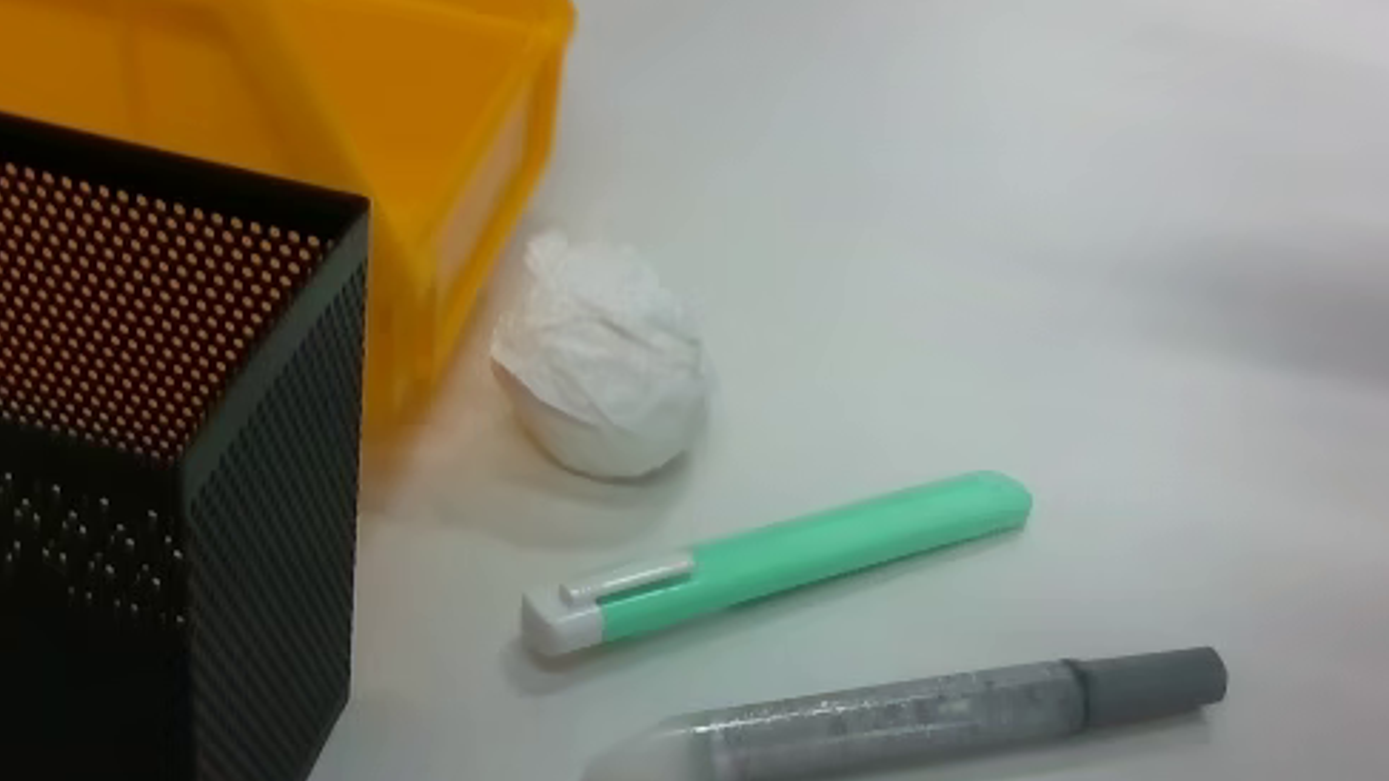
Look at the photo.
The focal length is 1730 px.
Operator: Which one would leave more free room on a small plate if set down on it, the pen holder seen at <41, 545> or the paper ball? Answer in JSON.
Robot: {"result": "the paper ball"}
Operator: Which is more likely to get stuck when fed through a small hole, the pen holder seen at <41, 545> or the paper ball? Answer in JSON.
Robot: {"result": "the pen holder"}
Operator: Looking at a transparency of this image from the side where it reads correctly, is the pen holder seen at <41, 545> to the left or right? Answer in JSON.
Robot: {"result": "left"}
